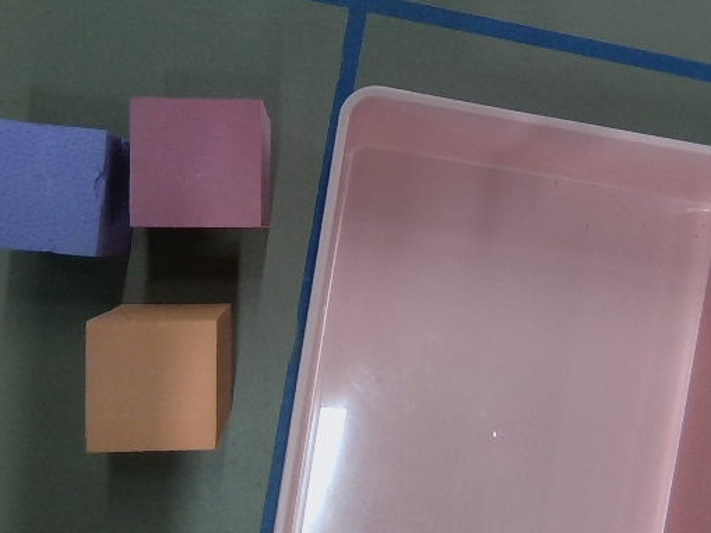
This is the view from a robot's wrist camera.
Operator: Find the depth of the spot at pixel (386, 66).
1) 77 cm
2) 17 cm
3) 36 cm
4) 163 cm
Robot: 3)
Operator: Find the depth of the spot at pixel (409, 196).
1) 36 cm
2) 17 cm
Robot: 1)
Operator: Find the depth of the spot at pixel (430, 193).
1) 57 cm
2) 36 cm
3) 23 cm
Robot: 2)
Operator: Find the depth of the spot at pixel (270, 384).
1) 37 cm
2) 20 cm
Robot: 1)
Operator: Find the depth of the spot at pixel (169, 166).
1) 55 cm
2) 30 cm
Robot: 2)
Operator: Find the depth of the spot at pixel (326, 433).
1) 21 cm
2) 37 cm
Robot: 2)
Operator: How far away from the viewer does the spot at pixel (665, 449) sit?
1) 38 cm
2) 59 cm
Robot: 1)
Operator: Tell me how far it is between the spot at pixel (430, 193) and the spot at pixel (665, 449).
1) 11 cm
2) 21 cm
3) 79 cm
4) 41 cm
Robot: 2)
